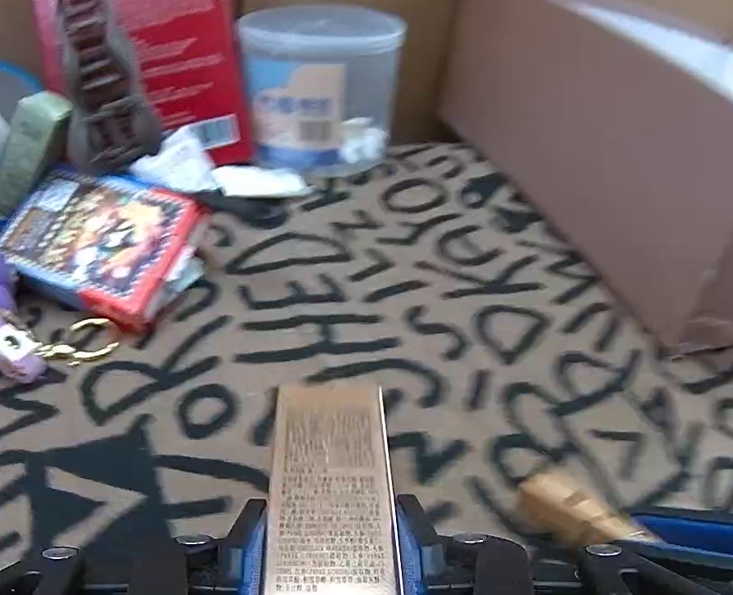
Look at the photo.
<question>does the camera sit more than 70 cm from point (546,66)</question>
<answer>no</answer>
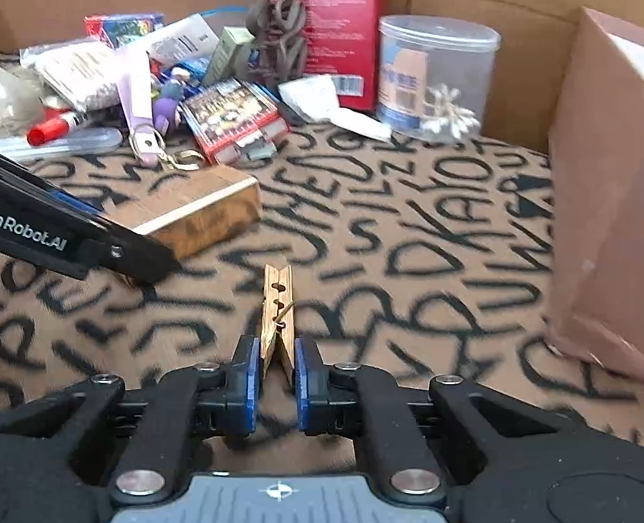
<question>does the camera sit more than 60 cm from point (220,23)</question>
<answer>no</answer>
